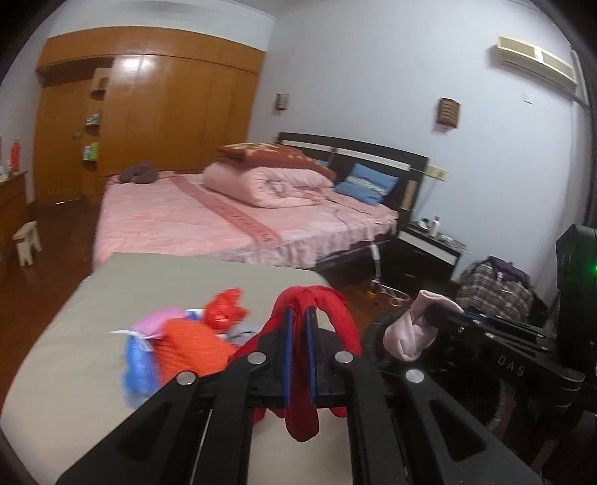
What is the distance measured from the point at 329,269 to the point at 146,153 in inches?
110.46

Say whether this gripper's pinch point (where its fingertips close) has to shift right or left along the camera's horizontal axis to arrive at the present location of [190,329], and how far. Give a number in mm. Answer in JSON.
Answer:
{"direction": "left", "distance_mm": 126}

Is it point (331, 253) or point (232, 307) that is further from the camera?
point (331, 253)

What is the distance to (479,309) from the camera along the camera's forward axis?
3.916 feet

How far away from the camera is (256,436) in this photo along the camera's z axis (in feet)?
0.660

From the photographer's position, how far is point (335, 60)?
1.893 meters

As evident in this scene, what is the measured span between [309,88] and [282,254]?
238.7 centimetres

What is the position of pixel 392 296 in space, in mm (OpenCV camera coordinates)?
(666, 298, 1500)

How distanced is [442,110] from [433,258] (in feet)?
3.989

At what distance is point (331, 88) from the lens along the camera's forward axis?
6.700 ft

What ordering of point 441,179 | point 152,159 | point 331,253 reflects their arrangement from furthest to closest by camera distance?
point 152,159 > point 441,179 > point 331,253

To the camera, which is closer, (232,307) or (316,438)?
(316,438)

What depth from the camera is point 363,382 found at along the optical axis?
2.60 inches

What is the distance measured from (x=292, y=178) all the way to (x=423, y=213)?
45.00 inches

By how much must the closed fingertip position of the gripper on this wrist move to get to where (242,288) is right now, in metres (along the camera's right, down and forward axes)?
(-0.117, 0.037, 0.335)

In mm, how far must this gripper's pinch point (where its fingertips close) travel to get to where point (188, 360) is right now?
157

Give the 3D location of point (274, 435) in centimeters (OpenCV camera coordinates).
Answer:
(-2.9, 21.4, 20.7)

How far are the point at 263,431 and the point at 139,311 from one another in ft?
0.961

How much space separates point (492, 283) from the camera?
111.6 cm

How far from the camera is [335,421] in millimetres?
236

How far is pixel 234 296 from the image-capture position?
1.105 feet

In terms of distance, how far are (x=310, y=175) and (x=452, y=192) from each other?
1.144m

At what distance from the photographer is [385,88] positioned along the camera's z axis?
5.342 feet

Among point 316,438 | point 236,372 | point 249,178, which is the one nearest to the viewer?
point 236,372

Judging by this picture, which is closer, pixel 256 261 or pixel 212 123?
pixel 256 261

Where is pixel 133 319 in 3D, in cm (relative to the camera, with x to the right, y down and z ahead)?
(-28.4, 11.3, 30.8)

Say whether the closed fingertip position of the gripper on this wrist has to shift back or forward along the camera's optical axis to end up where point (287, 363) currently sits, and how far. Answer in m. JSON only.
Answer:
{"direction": "back", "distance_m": 0.048}
